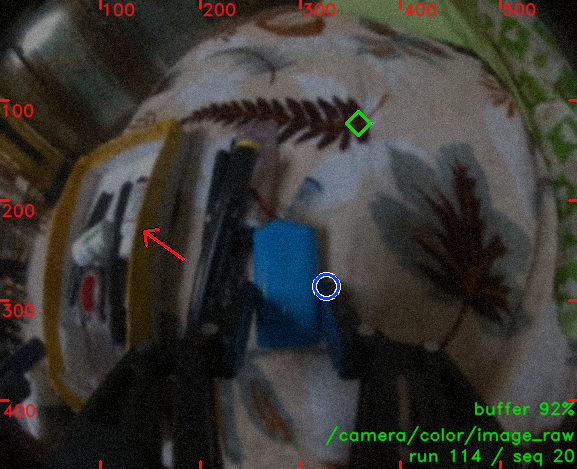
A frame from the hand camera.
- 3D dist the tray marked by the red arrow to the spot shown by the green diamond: 18 cm.
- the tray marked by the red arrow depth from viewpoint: 13 cm.
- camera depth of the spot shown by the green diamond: 15 cm.
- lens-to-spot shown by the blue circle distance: 11 cm.
